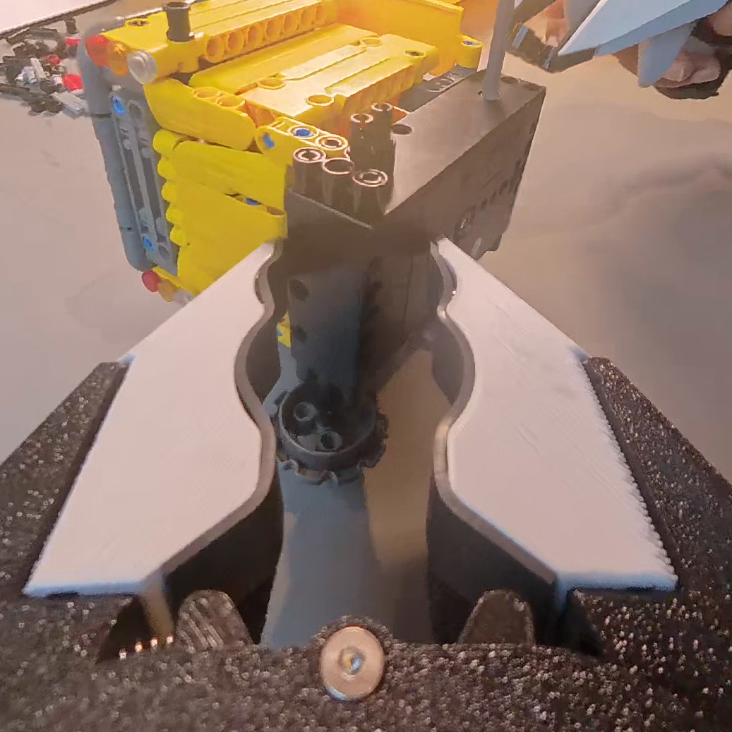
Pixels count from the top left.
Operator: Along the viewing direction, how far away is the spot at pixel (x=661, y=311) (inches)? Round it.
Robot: 10 in.
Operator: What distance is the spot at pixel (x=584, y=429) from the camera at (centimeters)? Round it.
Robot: 8 cm.
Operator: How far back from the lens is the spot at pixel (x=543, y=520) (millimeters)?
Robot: 72 mm.
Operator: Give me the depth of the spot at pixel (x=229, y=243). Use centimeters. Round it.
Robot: 16 cm.
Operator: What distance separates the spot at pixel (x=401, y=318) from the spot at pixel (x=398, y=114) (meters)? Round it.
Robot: 0.06 m.
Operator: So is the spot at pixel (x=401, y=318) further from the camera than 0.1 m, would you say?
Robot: Yes.
